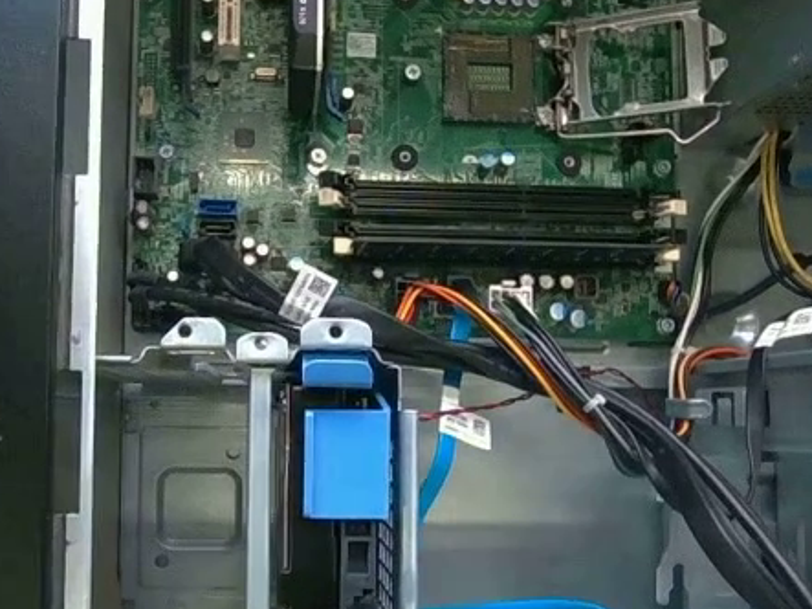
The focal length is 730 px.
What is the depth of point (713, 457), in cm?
28.5
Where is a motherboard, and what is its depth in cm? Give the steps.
Position in the image: (349, 81)
Edge pixels: (136, 132), (653, 132)
Apparent span = 653 - 136 = 517 px
Actual span ≈ 22.5 cm
Depth = focal length · actual span / apparent span = 730 · 22.5 / 517 = 31.8 cm
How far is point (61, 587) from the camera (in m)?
0.159
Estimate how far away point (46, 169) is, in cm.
15.7
